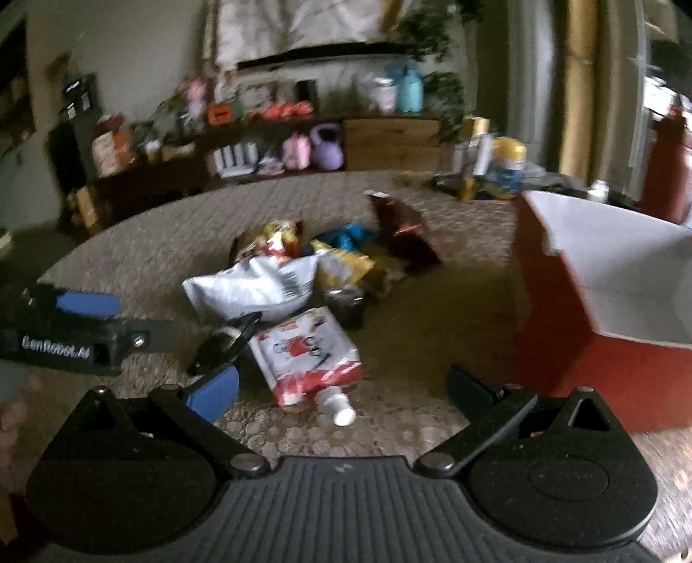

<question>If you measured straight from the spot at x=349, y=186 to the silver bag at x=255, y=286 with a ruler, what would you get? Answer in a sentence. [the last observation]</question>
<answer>The straight-line distance between the spot at x=349, y=186 and the silver bag at x=255, y=286 is 0.38 m.</answer>
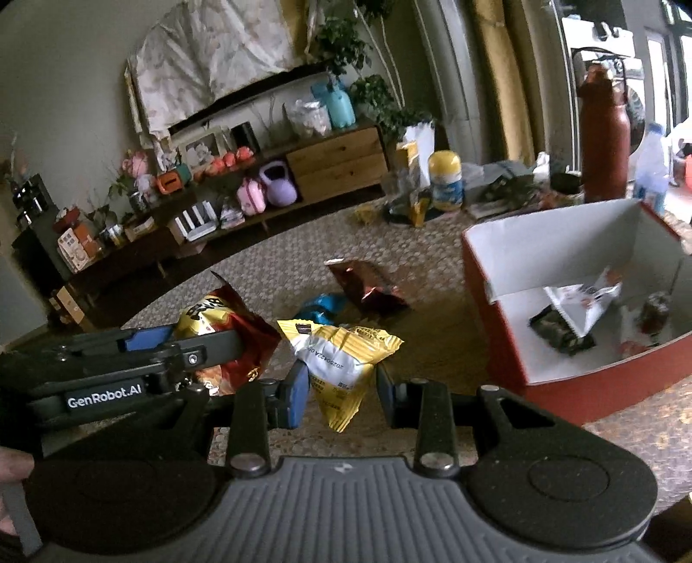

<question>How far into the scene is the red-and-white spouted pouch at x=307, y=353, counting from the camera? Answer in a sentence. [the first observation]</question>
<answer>The distance between the lens and the red-and-white spouted pouch at x=307, y=353 is 0.24 m.</answer>
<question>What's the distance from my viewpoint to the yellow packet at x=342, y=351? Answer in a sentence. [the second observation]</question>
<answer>The distance from the camera to the yellow packet at x=342, y=351 is 0.13 m.</answer>
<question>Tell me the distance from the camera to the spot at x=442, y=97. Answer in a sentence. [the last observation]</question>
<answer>The depth of the spot at x=442, y=97 is 1.45 m.</answer>
